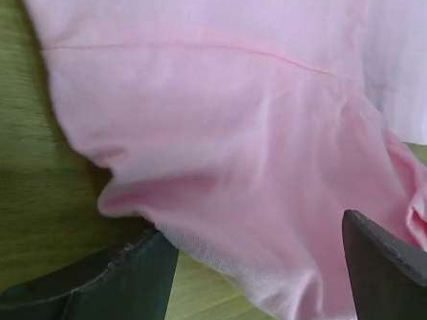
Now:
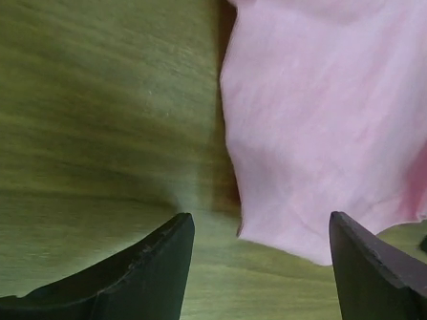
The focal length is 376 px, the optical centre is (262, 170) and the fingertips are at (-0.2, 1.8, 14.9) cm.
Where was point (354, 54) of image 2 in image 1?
[251, 151]
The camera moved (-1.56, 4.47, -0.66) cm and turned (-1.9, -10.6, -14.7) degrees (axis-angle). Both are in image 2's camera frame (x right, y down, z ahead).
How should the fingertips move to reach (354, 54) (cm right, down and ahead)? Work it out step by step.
Same point in image 1: (251, 151)
Lens distortion: small
With the camera's turn undone = (251, 151) rotated by (1.9, 10.6, 14.7) degrees = (327, 145)
Shift in y = 145 - 54 = 91 px
Pixels from centre = 145 - 170 = -25 px
Depth = (focal length * move down - pixels from centre * move ahead) / shift = (376 * 4.47 - (-25) * (-0.66)) / 91 = (1680.72 - 16.5) / 91 = 1664.22 / 91 = 18.3 cm
Right of the camera = (x - centre x) * depth / focal length = (354 - 262) * 18.3 / 376 = 4.5 cm
Down from the camera = (y - centre y) * depth / focal length = (54 - 170) * 18.3 / 376 = -5.6 cm
Offset = (right, down, depth) - fingertips = (4.5, -5.6, 18.3) - (-0.2, 1.8, 14.9) = (4.7, -7.4, 3.4) cm
If I closed now, would that point be between the fingertips? no
